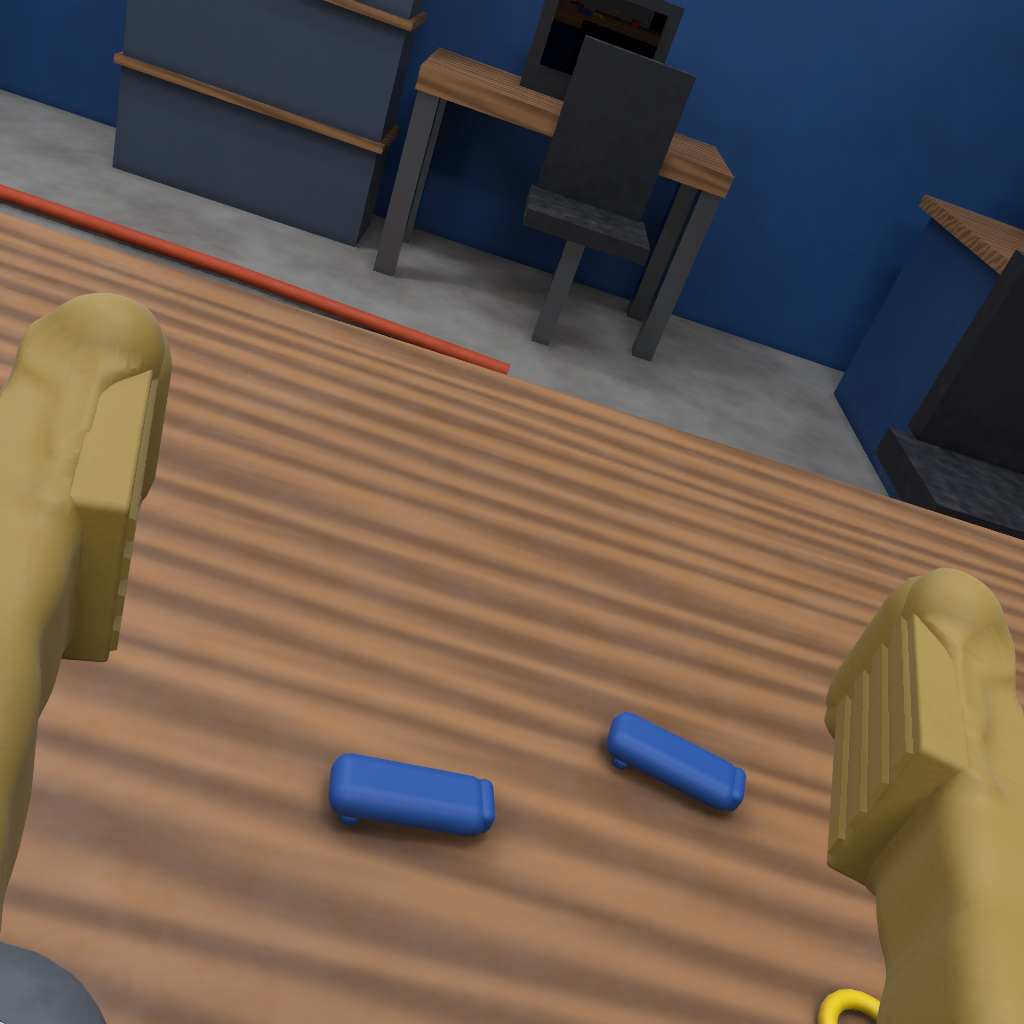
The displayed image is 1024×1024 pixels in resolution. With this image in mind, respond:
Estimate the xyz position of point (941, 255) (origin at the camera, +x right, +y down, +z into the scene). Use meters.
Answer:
(1.669, -0.997, 3.735)

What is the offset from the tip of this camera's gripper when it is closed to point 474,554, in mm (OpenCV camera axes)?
(-39, 40, 792)

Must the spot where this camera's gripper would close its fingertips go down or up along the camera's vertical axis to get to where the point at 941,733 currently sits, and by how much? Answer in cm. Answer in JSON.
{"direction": "down", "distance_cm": 2.3}

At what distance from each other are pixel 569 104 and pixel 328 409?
273.5 cm

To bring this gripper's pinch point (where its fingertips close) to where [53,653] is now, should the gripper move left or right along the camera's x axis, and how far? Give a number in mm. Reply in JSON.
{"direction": "left", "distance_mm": 45}

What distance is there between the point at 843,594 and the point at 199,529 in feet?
2.302

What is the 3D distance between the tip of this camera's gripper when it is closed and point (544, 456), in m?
1.004

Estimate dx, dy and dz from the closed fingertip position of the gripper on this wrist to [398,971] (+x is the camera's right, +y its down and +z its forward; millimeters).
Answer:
(-68, 266, 424)

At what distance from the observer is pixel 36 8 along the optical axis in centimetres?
400.2

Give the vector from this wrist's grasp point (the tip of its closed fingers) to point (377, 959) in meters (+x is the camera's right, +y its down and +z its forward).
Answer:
(-0.081, 0.260, 0.426)

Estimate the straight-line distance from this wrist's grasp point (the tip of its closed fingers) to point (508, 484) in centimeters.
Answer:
92.2

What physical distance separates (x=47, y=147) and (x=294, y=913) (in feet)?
13.171

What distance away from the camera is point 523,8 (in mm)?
3906

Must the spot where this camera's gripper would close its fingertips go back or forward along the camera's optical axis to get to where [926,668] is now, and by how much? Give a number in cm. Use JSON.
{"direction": "back", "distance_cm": 1.9}

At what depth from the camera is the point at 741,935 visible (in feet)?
2.158

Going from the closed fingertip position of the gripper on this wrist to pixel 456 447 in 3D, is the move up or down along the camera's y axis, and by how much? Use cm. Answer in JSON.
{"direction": "up", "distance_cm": 7.4}

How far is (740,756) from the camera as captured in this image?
31.84 inches

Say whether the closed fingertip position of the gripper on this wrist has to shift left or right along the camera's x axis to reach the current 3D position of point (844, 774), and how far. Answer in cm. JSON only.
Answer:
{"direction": "right", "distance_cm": 4.0}

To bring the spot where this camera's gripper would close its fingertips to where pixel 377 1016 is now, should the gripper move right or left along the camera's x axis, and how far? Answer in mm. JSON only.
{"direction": "left", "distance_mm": 77}

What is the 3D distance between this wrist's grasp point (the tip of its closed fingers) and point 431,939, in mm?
519
